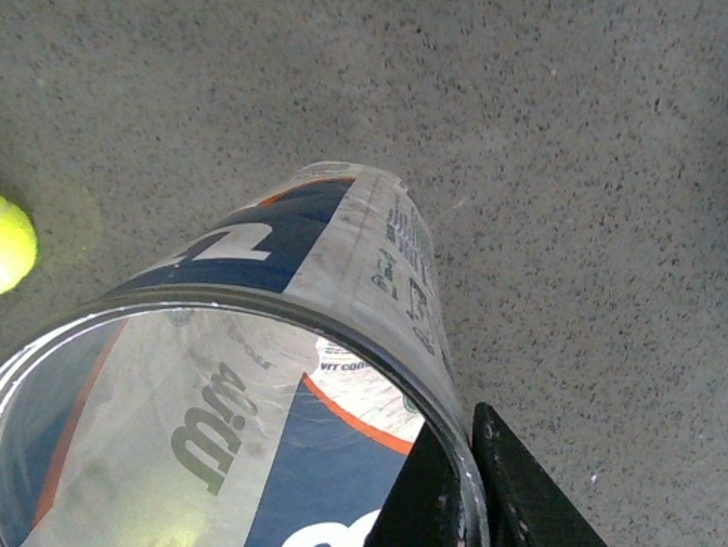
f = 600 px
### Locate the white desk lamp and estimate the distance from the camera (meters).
This image doesn't seem to have a white desk lamp in it.

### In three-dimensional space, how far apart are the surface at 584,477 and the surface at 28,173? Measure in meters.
A string stretched from the surface at 584,477 to the surface at 28,173 would measure 0.398 m.

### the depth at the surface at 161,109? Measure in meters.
The range from the camera to the surface at 161,109 is 0.360 m.

